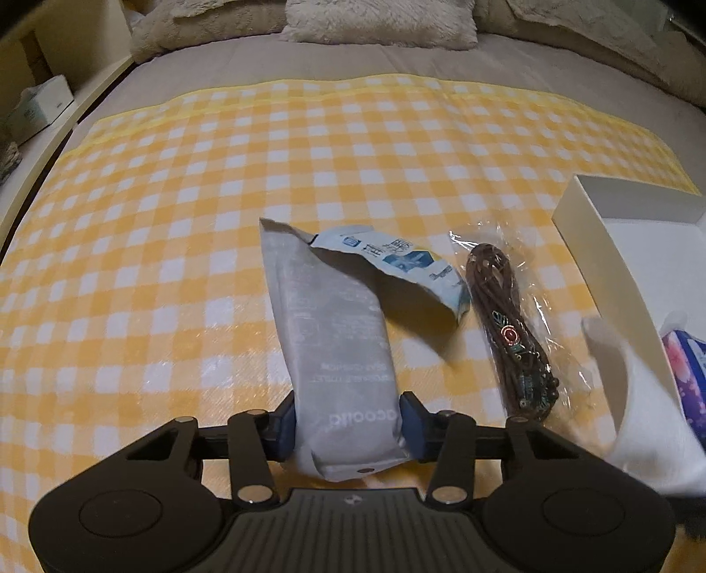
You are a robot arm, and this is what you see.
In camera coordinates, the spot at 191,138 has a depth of 277 mm.
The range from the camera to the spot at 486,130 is 295 mm.
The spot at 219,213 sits 230 mm from the camera.
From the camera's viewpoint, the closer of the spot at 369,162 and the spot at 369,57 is the spot at 369,162.
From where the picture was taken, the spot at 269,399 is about 168 mm away.
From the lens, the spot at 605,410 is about 166 mm away.
